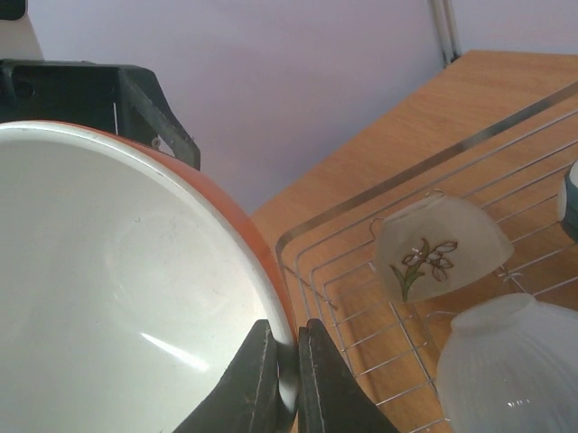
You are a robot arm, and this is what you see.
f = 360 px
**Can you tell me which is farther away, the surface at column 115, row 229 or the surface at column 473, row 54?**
The surface at column 473, row 54.

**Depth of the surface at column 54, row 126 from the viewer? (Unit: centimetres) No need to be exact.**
8 centimeters.

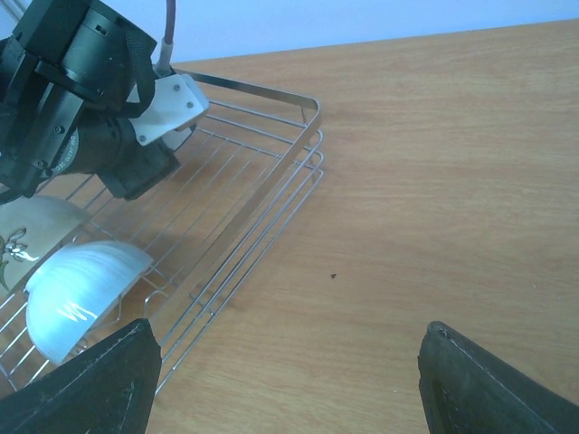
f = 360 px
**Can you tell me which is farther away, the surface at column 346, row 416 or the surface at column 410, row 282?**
The surface at column 410, row 282.

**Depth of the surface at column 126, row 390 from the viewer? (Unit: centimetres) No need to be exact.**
8 centimeters.

